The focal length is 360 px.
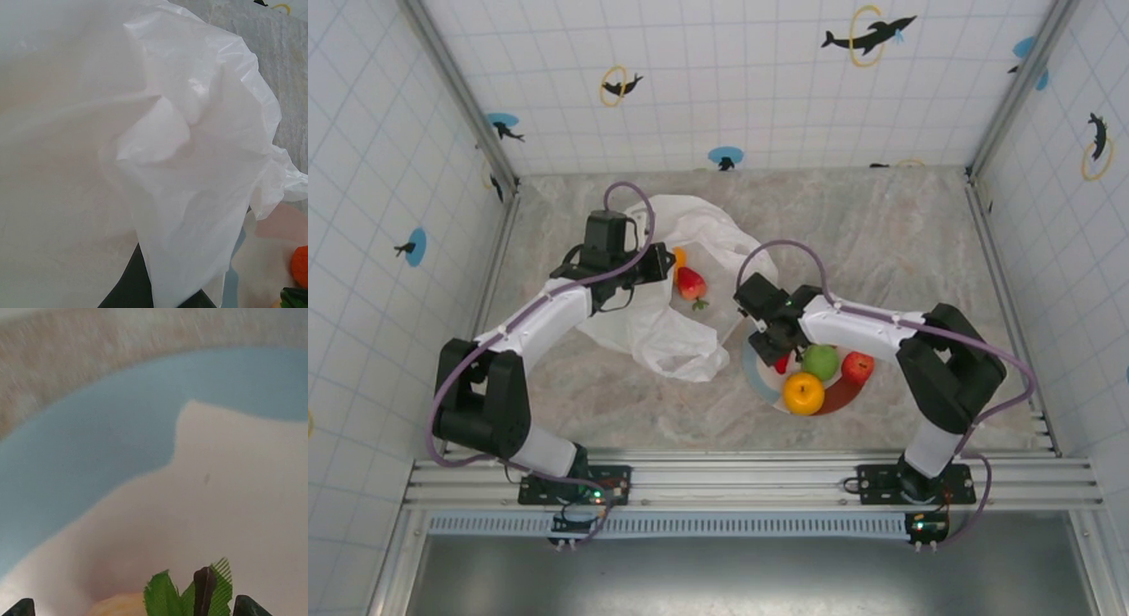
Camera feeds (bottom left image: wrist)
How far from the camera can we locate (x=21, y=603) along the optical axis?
0.083 metres

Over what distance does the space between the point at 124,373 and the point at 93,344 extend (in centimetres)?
1.4

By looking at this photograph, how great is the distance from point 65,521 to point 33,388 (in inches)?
1.74

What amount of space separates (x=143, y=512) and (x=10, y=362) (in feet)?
0.212

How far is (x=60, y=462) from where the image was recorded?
112 millimetres

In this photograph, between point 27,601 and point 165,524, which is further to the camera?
point 165,524

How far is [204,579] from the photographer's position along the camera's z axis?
0.269ft

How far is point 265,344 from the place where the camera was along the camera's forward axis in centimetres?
12.6

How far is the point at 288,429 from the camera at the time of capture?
12.6 centimetres

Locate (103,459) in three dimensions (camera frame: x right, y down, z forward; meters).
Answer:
(-0.016, -0.001, 0.115)

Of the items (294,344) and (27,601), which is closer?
(27,601)

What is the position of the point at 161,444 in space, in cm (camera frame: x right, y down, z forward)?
(0.2, -0.6, 11.8)

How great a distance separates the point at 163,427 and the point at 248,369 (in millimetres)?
34

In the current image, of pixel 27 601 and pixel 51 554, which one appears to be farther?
pixel 51 554

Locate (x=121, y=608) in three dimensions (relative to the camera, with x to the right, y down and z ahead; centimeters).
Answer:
(-0.8, 3.6, 8.6)

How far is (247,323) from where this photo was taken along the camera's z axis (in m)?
0.124

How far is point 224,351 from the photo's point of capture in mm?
119

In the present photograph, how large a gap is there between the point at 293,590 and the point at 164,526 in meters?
0.056

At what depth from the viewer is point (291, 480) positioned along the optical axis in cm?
12.8

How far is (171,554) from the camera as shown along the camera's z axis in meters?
0.122
